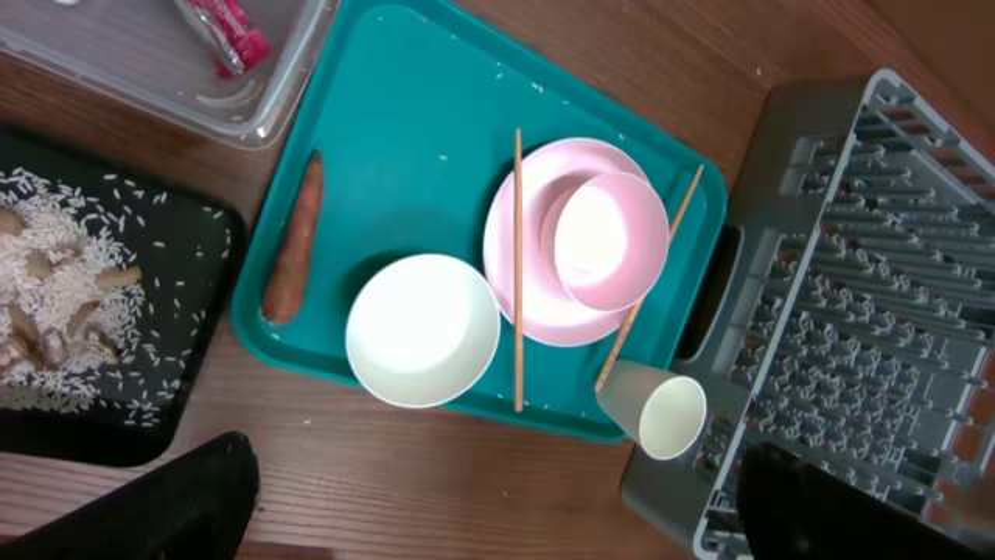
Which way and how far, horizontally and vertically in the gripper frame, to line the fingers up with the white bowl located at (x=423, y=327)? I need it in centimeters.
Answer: 6.1 cm to the left; 14.0 cm down
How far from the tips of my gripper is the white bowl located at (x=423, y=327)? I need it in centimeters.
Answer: 31.8 cm
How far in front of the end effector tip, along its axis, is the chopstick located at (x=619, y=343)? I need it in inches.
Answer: 13.1 in
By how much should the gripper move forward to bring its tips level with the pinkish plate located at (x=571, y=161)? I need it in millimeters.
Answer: 374 mm
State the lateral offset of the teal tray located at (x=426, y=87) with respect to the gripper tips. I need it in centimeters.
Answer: 5.7 cm to the left
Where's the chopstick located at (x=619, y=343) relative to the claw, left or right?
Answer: Right
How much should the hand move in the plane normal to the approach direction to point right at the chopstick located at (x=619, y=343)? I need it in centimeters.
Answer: 11.3 cm to the right; 19.0 cm down
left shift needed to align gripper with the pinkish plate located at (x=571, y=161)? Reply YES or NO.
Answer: NO
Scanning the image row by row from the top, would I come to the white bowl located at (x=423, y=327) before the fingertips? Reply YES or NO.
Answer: YES
